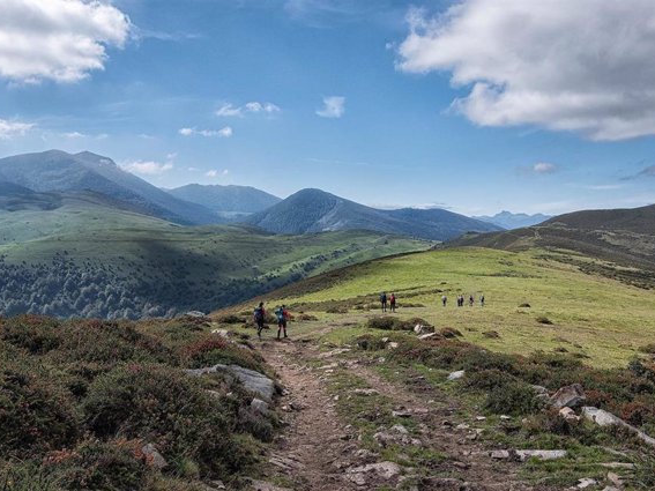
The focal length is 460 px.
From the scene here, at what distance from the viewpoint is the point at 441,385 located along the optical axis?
21.2 metres

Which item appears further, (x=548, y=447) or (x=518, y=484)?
(x=548, y=447)

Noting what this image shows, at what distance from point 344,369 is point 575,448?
45.4 feet

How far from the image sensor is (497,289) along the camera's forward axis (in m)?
73.5

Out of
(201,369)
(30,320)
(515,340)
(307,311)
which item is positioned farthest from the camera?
(307,311)

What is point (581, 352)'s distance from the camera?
3217 centimetres

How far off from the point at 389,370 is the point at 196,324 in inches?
821

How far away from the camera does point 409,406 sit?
60.1 ft

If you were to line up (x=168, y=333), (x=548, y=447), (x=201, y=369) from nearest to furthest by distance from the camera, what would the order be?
(x=548, y=447) < (x=201, y=369) < (x=168, y=333)

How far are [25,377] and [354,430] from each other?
1003 cm

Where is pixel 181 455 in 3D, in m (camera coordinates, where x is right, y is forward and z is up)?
(-3.34, 10.35, -4.82)

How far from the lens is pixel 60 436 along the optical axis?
32.5 feet

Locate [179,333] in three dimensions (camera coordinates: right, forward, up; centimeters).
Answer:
(-916, 2799, -546)

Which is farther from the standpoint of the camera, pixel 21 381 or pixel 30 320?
pixel 30 320

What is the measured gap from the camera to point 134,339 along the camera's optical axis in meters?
21.2

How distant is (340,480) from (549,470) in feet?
17.8

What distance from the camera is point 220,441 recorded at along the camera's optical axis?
38.4ft

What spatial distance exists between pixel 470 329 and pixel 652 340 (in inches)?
660

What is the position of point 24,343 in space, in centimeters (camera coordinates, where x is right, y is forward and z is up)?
(-1204, 1779, -392)

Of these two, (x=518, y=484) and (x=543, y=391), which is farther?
(x=543, y=391)

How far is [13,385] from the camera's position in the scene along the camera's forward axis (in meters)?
10.2

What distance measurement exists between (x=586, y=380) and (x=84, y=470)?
779 inches

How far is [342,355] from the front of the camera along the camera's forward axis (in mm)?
29544
